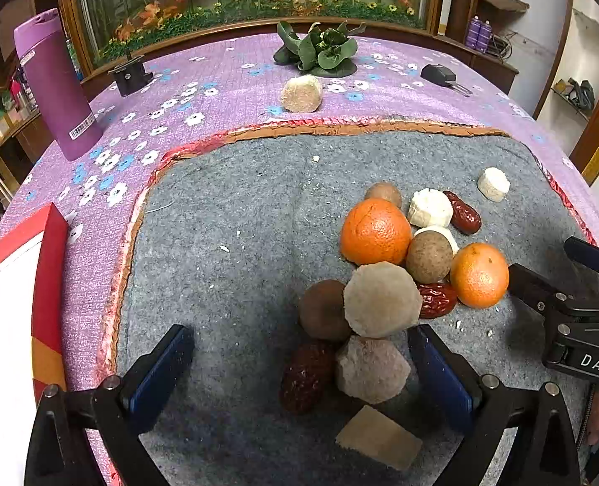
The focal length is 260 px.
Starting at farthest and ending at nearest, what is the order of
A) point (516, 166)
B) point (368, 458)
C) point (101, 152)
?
point (101, 152) → point (516, 166) → point (368, 458)

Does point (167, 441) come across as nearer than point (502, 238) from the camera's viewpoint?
Yes

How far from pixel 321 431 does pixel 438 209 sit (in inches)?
5.11

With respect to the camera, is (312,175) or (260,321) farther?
(312,175)

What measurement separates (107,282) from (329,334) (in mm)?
138

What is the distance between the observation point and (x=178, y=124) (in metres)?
0.231

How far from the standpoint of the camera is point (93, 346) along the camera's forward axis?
0.342 feet

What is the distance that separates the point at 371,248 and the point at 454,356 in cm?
5.7

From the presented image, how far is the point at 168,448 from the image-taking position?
7.7 centimetres

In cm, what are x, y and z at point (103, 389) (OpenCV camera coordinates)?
(-6.4, 4.6, 5.5)

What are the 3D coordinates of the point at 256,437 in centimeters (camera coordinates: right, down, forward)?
(-1.8, 8.0, 8.4)

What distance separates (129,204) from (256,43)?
1.630 ft

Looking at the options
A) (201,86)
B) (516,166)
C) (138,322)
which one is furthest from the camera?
(201,86)

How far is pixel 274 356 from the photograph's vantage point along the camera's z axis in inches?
4.14

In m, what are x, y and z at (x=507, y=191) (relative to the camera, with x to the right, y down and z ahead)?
(0.162, -0.042, 0.151)

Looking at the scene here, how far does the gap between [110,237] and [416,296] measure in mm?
192

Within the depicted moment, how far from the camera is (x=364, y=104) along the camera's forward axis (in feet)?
0.780

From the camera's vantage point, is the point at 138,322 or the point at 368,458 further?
the point at 138,322

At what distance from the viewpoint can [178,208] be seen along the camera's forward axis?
152 mm

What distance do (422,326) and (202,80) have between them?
40.6 cm

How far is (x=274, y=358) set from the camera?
105 mm

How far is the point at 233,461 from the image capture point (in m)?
0.077

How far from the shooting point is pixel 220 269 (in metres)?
0.129
